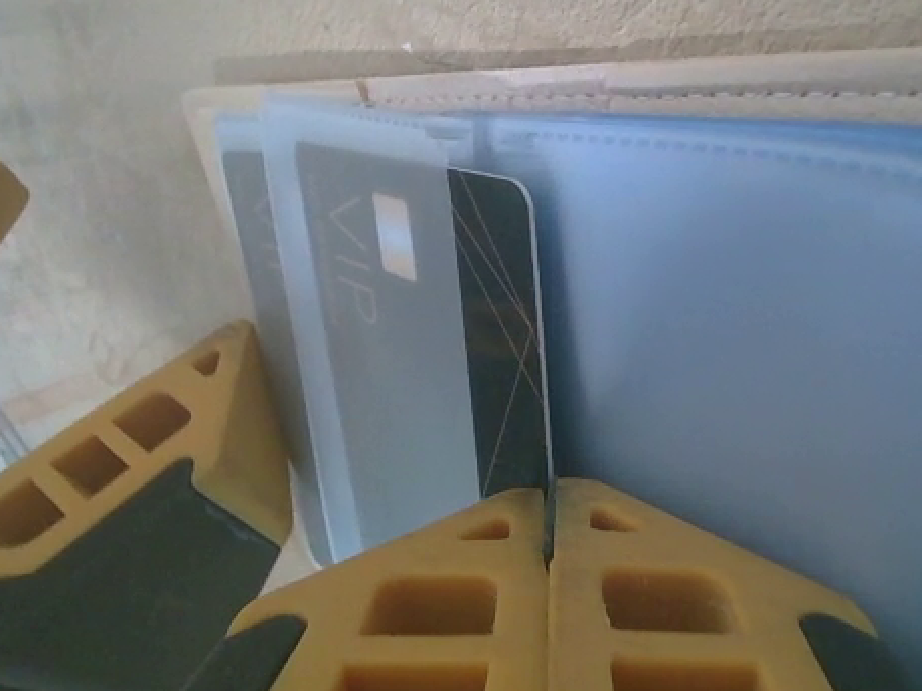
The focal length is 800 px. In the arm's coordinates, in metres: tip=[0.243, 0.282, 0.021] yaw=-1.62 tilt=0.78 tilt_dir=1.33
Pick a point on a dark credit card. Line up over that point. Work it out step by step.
Dark credit card: at (498, 343)
Spot straight below the gripper: (617, 481)
Gap right in the picture ≈ -0.010 m
Gap up in the picture ≈ 0.021 m
Picture right, in the arm's axes = (cos(yaw), sin(yaw)) = (cos(-1.62), sin(-1.62)) = (-0.049, -0.999)
Picture up, in the arm's axes = (-sin(yaw), cos(yaw)) = (0.999, -0.049)
Move = gap right × picture right + gap up × picture up = -0.010 × (-0.049, -0.999) + 0.021 × (0.999, -0.049) = (0.021, 0.009) m
Goal = tip + move = (0.243, 0.282) + (0.021, 0.009) = (0.264, 0.291) m
Distance to move = √(0.021² + 0.009²) = 0.023 m
Lined up already (within 0.02 m)? 0.023 ≥ 0.02, so no
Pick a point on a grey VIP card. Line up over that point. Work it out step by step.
Grey VIP card: at (383, 343)
Spot straight below the gripper: (617, 481)
Gap right in the picture ≈ -0.035 m
Gap up in the picture ≈ 0.011 m
Picture right, in the arm's axes = (cos(yaw), sin(yaw)) = (cos(-1.62), sin(-1.62)) = (-0.049, -0.999)
Picture up, in the arm's axes = (-sin(yaw), cos(yaw)) = (0.999, -0.049)
Move = gap right × picture right + gap up × picture up = -0.035 × (-0.049, -0.999) + 0.011 × (0.999, -0.049) = (0.013, 0.034) m
Goal = tip + move = (0.243, 0.282) + (0.013, 0.034) = (0.256, 0.316) m
Distance to move = √(0.013² + 0.034²) = 0.036 m
Lined up already (within 0.02 m)? 0.036 ≥ 0.02, so no
